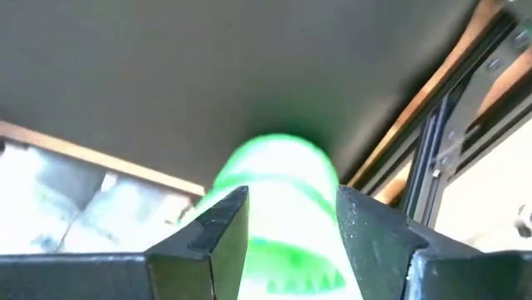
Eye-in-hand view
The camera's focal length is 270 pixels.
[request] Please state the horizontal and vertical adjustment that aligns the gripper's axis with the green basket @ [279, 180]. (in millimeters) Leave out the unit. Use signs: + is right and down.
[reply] -4, 43
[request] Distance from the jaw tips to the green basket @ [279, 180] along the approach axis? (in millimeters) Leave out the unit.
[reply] 99
